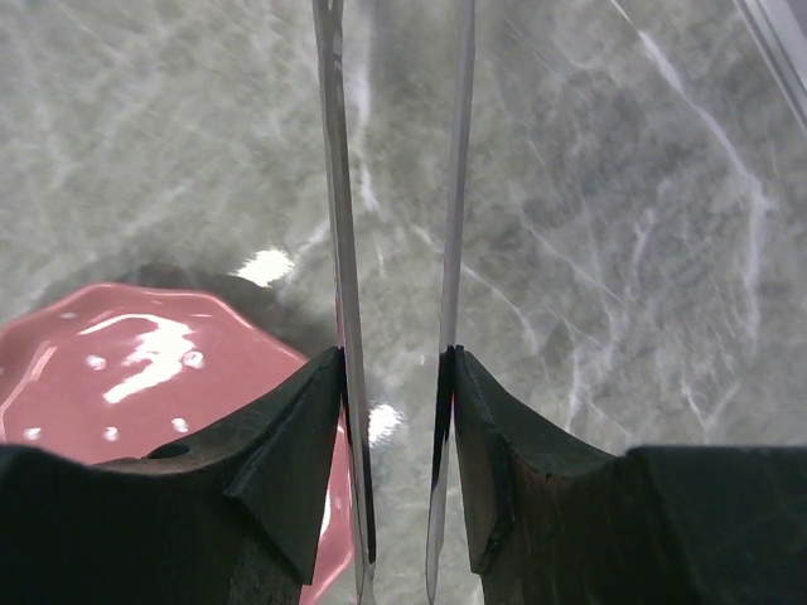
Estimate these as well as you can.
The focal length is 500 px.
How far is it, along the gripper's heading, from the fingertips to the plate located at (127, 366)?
approx. 1.7 in
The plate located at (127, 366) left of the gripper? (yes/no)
yes
